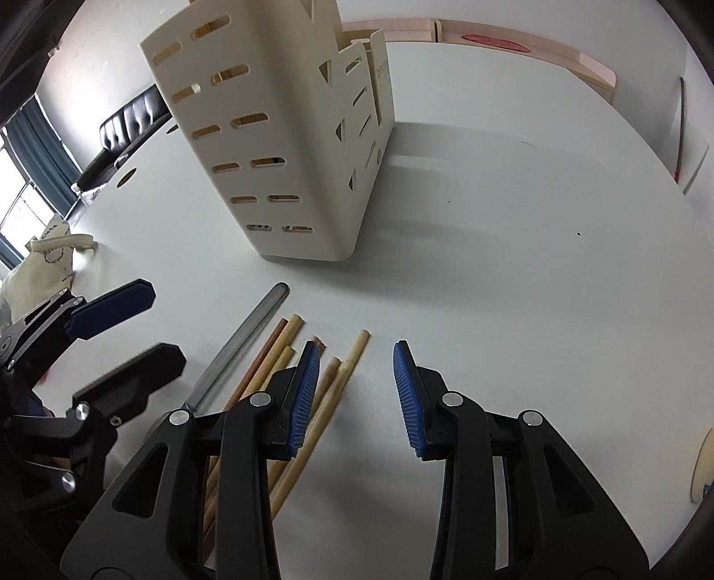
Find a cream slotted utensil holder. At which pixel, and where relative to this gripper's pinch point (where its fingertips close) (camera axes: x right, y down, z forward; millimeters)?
[290, 147], offset (-29, -96, -22)

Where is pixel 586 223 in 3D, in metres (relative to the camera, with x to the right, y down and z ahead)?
(0.194, -0.050, 0.164)

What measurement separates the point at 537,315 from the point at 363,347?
4.20 inches

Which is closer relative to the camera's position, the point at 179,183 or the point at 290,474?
the point at 290,474

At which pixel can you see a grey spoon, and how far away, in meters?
[235,345], 0.158 meters

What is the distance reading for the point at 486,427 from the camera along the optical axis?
0.210ft

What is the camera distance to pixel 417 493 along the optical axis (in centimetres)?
10.2

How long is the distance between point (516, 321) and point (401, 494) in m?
0.114

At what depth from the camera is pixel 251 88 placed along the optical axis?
0.083 meters

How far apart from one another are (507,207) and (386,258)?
4.21 inches

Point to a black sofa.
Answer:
(130,120)

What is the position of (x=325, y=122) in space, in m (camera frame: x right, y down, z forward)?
(-0.013, -0.072, 0.108)

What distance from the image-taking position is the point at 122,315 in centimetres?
10.9

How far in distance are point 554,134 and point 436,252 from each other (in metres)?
0.260

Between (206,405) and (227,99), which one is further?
(206,405)

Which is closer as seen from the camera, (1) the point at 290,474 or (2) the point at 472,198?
(1) the point at 290,474

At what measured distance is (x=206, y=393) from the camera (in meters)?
0.143

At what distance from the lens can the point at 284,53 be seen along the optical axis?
73 mm

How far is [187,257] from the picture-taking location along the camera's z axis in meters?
0.209

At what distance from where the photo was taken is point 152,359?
81 millimetres

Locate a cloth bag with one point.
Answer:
(48, 254)
